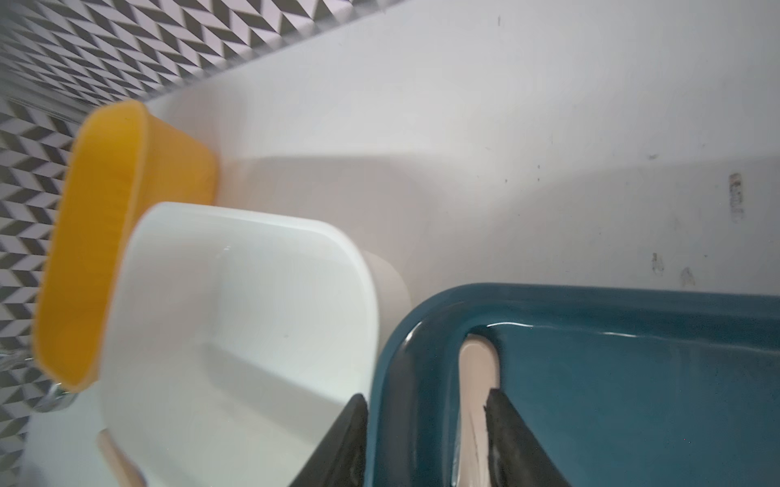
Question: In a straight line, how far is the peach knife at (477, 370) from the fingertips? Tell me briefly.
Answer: 0.058 m.

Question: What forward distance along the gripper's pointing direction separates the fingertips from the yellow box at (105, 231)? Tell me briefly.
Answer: The yellow box at (105, 231): 0.236 m.

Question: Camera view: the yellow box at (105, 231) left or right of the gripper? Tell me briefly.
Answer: My answer: left.

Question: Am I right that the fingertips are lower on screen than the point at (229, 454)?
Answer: No.

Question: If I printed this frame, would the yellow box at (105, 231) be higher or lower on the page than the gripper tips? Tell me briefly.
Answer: The yellow box at (105, 231) is higher in the frame.

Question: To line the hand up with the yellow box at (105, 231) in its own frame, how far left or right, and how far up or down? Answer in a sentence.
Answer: You'd move 0.358 m left and 0.040 m down.

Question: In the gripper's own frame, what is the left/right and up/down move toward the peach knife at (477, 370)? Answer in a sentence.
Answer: You'd move 0.035 m right and 0.027 m down.

